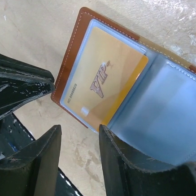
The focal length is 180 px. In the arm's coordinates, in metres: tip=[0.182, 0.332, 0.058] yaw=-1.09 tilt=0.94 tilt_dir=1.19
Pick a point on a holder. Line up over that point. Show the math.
Holder: pixel (71, 54)
Spot straight below the gripper: (100, 121)
Gap right in the picture ~ -0.031 m
Gap up in the picture ~ 0.064 m
Picture right, in the arm's axes = (cos(yaw), sin(yaw)) = (cos(-1.09), sin(-1.09)) = (0.462, -0.887)
Picture up, in the arm's axes = (-sin(yaw), cos(yaw)) = (0.887, 0.462)
Move = gap right * picture right + gap up * picture up = -0.031 * (0.462, -0.887) + 0.064 * (0.887, 0.462) = (0.042, 0.057) m
Target = tip + move = (0.182, 0.332) + (0.042, 0.057) = (0.224, 0.389) m
Length of the move = sqrt(0.042**2 + 0.057**2) = 0.071 m
Already lined up (within 0.02 m)? 0.071 >= 0.02, so no
